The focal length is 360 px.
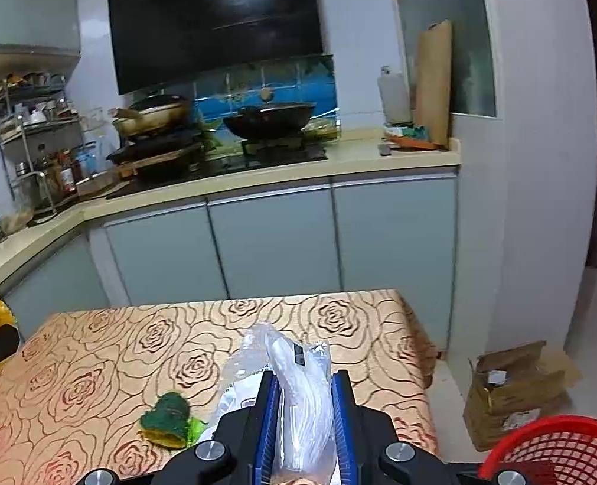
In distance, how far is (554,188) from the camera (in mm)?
733

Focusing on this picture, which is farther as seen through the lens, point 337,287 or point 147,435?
point 337,287

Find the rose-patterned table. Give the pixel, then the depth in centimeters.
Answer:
(84, 397), 37.0 centimeters

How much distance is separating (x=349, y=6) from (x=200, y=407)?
60.60 inches

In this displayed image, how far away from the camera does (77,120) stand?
1.348m

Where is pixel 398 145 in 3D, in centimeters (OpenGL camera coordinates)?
(31.2, 31.3, -109.6)

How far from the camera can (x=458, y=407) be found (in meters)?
1.040

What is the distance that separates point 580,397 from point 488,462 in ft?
3.773

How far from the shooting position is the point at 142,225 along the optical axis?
1057 millimetres

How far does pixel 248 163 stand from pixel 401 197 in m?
0.481

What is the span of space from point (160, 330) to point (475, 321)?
89.2 cm

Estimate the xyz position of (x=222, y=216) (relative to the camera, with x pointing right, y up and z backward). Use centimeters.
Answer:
(-22.0, 7.9, -105.1)

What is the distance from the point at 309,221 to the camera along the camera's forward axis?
1.059m

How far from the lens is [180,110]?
117.8 centimetres

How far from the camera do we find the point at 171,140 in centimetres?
111.0

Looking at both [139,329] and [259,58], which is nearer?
[139,329]

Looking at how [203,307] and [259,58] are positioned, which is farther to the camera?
[259,58]

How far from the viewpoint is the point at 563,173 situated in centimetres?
71.6
